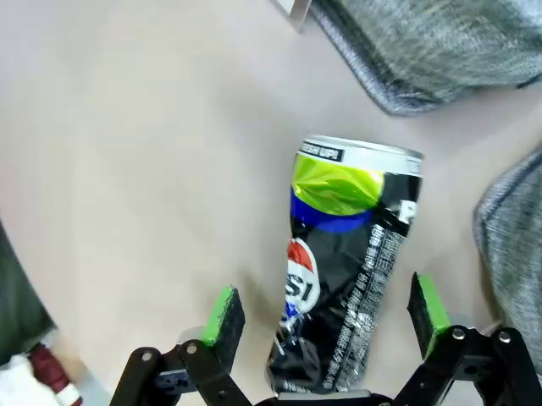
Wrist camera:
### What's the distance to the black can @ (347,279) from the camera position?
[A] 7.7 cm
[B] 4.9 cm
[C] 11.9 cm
[C] 11.9 cm

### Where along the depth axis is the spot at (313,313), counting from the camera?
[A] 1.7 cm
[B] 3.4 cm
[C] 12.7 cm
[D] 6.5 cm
[C] 12.7 cm

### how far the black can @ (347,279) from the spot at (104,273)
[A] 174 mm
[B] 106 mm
[A] 174 mm

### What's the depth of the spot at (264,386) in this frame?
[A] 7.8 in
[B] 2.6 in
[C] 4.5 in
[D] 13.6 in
[A] 7.8 in

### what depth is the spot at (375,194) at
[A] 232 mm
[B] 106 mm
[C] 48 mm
[B] 106 mm

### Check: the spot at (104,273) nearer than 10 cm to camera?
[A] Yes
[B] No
[B] No

